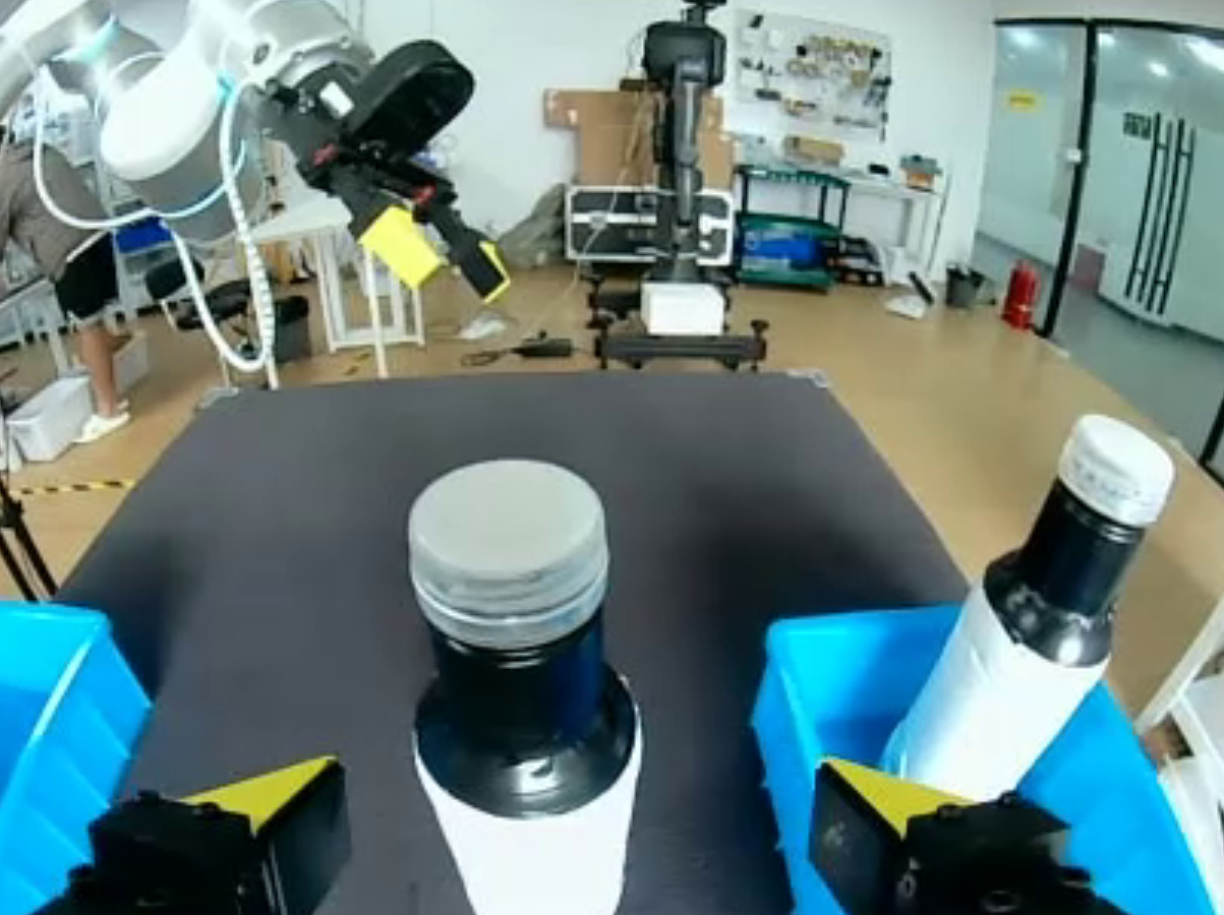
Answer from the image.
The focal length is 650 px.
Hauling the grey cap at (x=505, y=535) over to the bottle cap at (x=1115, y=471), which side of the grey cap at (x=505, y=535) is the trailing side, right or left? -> Left
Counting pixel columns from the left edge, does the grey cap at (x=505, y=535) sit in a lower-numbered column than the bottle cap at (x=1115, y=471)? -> Yes
